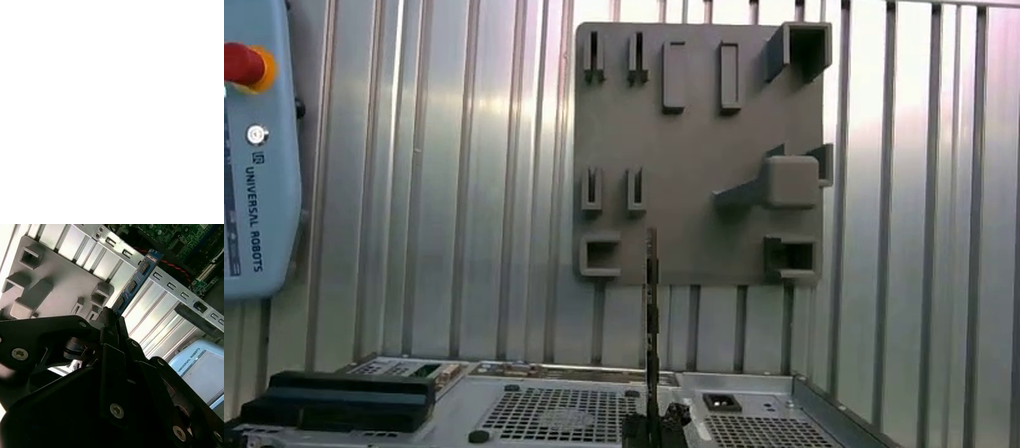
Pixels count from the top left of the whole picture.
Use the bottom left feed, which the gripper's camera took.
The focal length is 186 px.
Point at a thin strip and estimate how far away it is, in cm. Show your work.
Position in the image: (135, 279)
Endpoints: (115, 311), (157, 251)
Size in the image = sqrt((157 - 115)^2 + (311 - 251)^2) = 73 px
Physical size: about 5.6 cm
Depth = focal length * physical size / size in the image = 186 * 5.6 / 73 = 14.3 cm
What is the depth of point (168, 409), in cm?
7.8
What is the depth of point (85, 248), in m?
0.36
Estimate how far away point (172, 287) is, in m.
0.22
